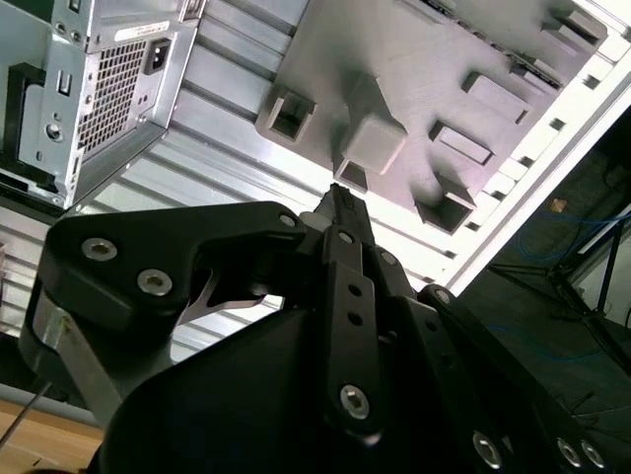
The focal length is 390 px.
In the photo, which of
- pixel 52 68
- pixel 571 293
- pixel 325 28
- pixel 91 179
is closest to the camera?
pixel 52 68

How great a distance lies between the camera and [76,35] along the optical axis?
0.545 ft

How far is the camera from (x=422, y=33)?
0.305m

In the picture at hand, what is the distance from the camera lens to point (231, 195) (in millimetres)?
394

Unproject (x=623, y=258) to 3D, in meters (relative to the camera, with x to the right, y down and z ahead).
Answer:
(0.975, 0.077, 1.216)

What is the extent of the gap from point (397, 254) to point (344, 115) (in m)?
0.163

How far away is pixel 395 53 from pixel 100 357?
314 millimetres

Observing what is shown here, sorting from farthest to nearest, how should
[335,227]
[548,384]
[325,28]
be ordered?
[548,384], [325,28], [335,227]

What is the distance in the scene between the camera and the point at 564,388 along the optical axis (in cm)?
175.9

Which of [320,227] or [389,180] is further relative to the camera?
[389,180]

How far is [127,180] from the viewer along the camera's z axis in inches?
15.33

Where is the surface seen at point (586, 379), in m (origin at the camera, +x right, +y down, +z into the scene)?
(1.213, 0.650, 1.723)

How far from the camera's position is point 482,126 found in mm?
341

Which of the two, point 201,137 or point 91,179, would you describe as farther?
point 201,137

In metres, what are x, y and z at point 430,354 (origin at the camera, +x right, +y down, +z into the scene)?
(0.025, 0.026, 0.084)

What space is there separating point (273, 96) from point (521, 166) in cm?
23.9

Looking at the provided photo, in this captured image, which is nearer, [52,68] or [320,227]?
[320,227]

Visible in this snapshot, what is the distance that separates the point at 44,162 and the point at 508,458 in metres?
0.229

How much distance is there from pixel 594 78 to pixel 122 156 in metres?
0.384

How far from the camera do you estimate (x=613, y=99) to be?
1.094 feet

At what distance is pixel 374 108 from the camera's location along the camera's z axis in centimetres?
21.0

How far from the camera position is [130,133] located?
30.8 cm

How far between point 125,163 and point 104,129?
3.1cm
